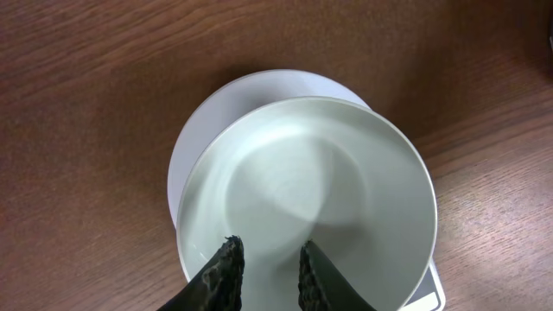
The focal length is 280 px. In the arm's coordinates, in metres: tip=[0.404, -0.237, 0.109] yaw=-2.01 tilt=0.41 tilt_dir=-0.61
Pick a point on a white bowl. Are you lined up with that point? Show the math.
White bowl: pixel (309, 172)
Where the gripper would land: (266, 204)
Offset right in the picture: about 0.026 m
Offset up in the picture: about 0.020 m
Picture right, in the arm's axes = (cos(yaw), sin(yaw)) = (cos(-2.01), sin(-2.01)) = (-0.425, -0.905)
Picture up, in the arm's axes = (-sin(yaw), cos(yaw)) = (0.905, -0.425)
Move = offset right * picture right + offset up * picture up = 0.026 * (-0.425, -0.905) + 0.020 * (0.905, -0.425) = (0.007, -0.032) m
New position = tip + move = (0.404, -0.237) + (0.007, -0.032) = (0.411, -0.269) m
Distance to move = sqrt(0.007^2 + (-0.032)^2) = 0.033 m
Lined up (within 0.02 m)? 0.033 >= 0.02, so no
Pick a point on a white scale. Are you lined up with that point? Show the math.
White scale: pixel (262, 87)
Where the gripper would land: (266, 204)
Offset right in the picture: about -0.003 m
Offset up in the picture: about 0.070 m
Picture right, in the arm's axes = (cos(yaw), sin(yaw)) = (cos(-2.01), sin(-2.01)) = (-0.425, -0.905)
Picture up, in the arm's axes = (-sin(yaw), cos(yaw)) = (0.905, -0.425)
Move = offset right * picture right + offset up * picture up = -0.003 * (-0.425, -0.905) + 0.070 * (0.905, -0.425) = (0.065, -0.027) m
New position = tip + move = (0.404, -0.237) + (0.065, -0.027) = (0.469, -0.264) m
Distance to move = sqrt(0.065^2 + (-0.027)^2) = 0.070 m
Lined up (within 0.02 m)? 0.070 >= 0.02, so no
